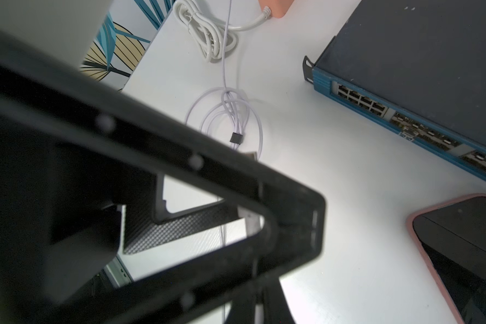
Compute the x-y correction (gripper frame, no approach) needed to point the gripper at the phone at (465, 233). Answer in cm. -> Right by 19.0 cm, down by 4.4 cm.
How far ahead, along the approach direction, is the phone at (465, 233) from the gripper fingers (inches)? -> 2.4 in.
